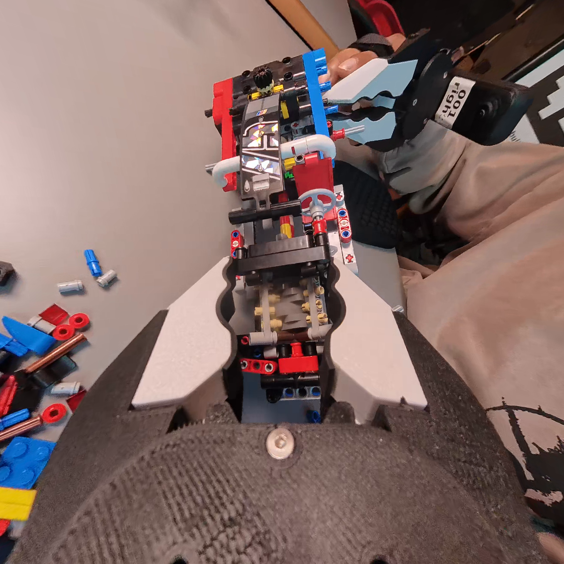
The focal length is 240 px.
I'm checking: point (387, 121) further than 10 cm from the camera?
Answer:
Yep.
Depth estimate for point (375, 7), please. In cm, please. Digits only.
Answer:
71.5
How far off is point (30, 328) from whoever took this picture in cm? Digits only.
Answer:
11.0
